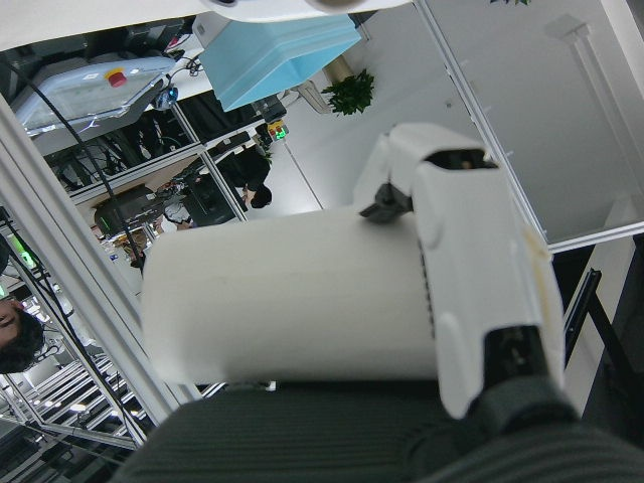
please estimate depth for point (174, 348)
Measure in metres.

~0.148 metres

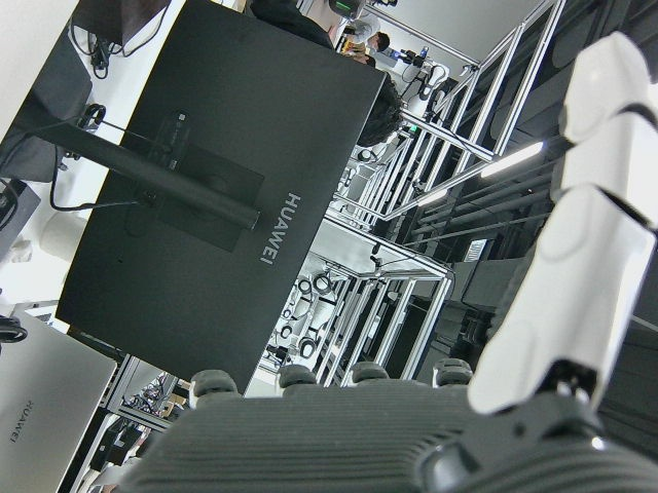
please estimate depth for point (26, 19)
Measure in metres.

~0.437 metres

